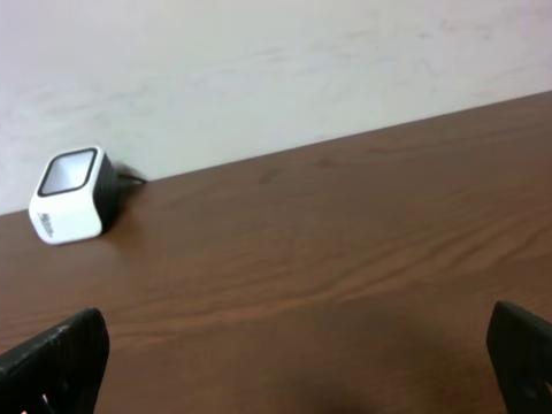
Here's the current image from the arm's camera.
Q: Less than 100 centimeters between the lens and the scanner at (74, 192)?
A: yes
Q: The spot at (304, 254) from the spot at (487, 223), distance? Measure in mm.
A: The distance is about 178 millimeters.
